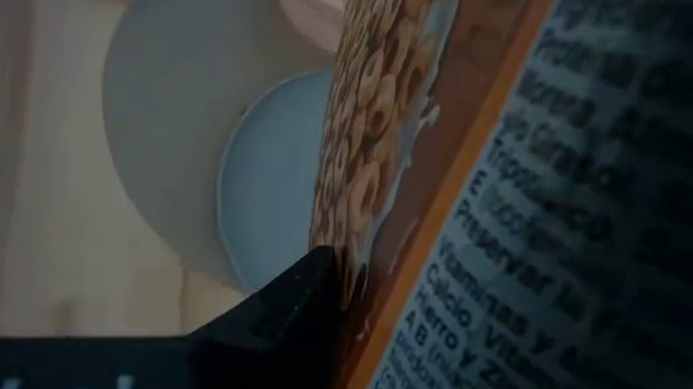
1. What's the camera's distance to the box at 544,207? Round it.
About 5 centimetres.
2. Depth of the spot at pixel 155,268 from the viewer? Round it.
About 32 centimetres.
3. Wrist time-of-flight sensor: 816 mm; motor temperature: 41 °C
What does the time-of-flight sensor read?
816 mm
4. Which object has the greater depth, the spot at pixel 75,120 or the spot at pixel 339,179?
Probably the spot at pixel 75,120.
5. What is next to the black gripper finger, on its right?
The cereal box
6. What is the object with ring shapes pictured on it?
It is a cereal box.
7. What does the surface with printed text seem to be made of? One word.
Cardboard
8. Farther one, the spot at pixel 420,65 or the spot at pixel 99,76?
The spot at pixel 99,76 is the more distant one.
